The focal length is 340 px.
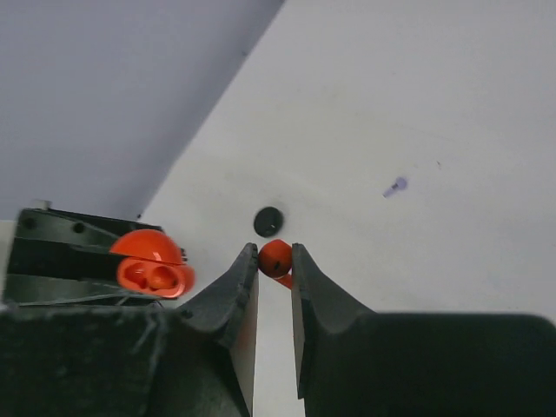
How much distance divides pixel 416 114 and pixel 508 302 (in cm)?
26.6

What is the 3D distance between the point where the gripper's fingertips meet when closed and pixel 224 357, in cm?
10.0

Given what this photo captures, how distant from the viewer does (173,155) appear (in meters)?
0.806

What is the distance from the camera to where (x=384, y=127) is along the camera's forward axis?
0.490 meters

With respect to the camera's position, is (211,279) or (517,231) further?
(211,279)

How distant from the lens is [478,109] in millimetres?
427

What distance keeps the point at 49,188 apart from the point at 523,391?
788mm

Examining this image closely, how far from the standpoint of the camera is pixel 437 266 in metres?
0.387

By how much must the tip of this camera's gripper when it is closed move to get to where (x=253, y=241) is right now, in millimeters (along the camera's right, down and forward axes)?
(-40, 31, 388)

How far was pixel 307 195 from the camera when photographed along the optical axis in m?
0.516

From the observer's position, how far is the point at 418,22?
52.7 centimetres

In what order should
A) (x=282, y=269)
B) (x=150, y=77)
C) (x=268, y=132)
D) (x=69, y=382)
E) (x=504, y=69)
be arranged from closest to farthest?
(x=69, y=382)
(x=282, y=269)
(x=504, y=69)
(x=268, y=132)
(x=150, y=77)

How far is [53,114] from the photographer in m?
0.608

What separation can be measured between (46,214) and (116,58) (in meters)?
0.512

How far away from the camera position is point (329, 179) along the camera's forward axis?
50.6 cm

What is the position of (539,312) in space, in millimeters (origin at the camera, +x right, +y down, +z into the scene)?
(253, 99, 325)

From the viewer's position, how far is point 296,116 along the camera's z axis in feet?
1.925

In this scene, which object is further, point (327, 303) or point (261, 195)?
point (261, 195)

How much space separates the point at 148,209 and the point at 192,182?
124 mm

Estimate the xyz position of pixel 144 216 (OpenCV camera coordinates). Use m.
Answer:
(-0.285, 0.012, 0.713)

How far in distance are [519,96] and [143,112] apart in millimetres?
661

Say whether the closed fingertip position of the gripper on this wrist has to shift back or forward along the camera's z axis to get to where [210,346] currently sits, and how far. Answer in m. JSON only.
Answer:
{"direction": "back", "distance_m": 0.104}

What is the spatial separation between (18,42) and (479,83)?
693mm

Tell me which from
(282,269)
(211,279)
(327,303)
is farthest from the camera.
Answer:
(211,279)

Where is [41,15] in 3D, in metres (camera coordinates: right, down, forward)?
(-0.382, -0.314, 0.538)

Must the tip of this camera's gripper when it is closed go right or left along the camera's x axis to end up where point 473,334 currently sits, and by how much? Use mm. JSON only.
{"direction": "right", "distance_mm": 20}

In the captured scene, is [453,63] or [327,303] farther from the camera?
[453,63]
